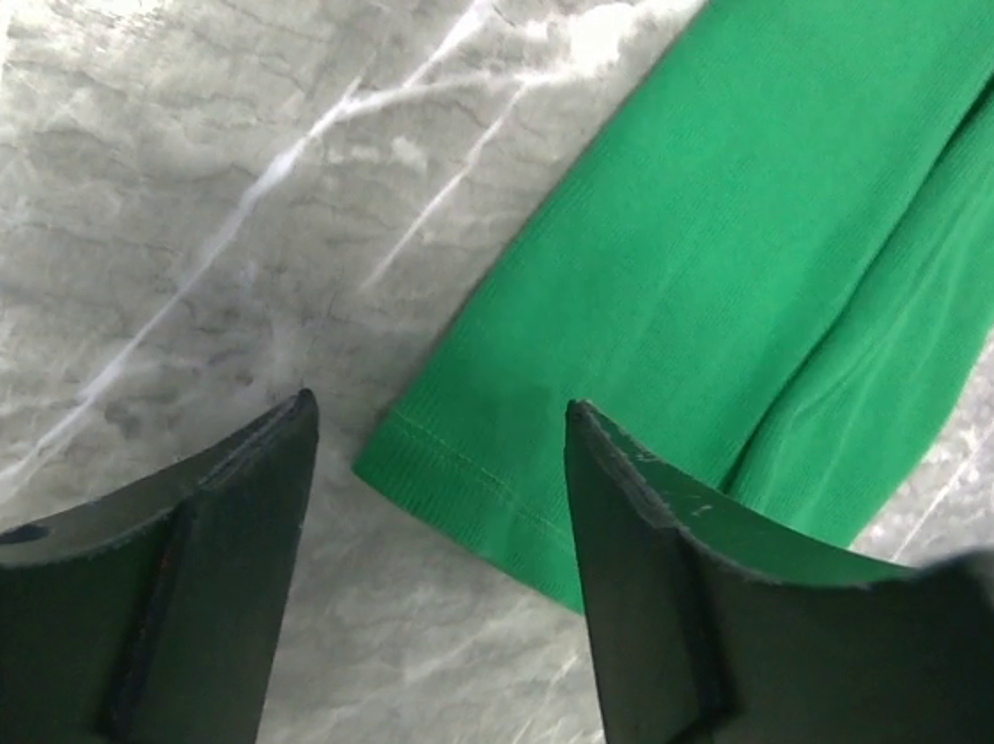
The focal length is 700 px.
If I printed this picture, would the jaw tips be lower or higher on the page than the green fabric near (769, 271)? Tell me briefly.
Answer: In the picture, the jaw tips appear lower than the green fabric near (769, 271).
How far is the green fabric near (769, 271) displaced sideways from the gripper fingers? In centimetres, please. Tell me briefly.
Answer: About 9.3 cm to the right.
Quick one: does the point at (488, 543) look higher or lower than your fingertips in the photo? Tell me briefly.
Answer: In the photo, the point at (488, 543) appears lower than the fingertips.
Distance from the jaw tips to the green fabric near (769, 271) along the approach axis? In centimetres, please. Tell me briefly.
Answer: 6.0 cm forward.
